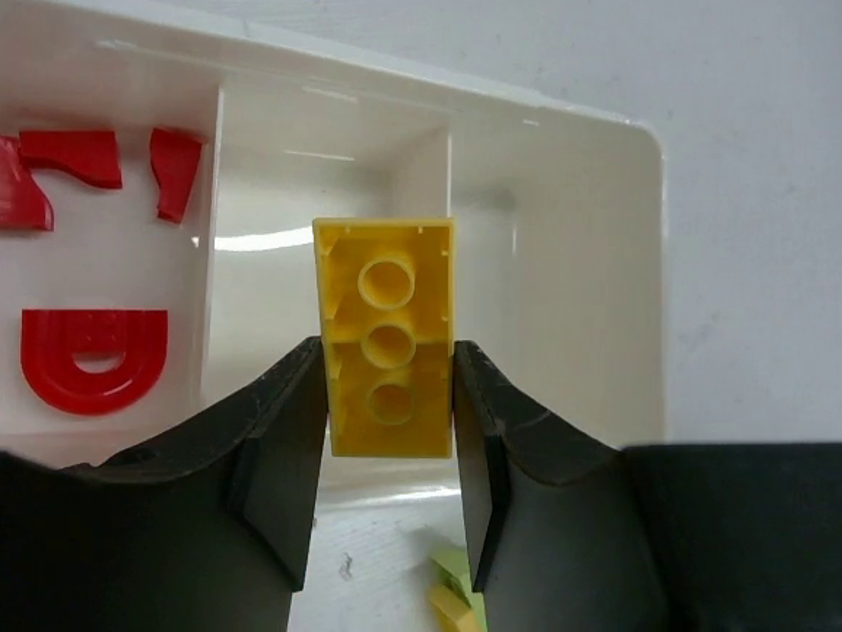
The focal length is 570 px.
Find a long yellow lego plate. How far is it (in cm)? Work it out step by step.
Position in the image: (384, 270)
Edges: (383, 219), (383, 456)
Apparent size = 456 - 219 = 237 px
Actual size ~ 6.0 cm
Depth = focal length * actual size / apparent size = 570 * 6.0 / 237 = 14.4 cm
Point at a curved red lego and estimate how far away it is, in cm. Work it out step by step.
Position in the image: (57, 336)
Edges: (94, 310), (94, 415)
Apparent size = 415 - 310 = 105 px
Actual size ~ 3.9 cm
Depth = focal length * actual size / apparent size = 570 * 3.9 / 105 = 21.2 cm
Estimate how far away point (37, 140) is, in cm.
20.9
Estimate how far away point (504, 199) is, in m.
0.308
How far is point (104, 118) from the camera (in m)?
0.211
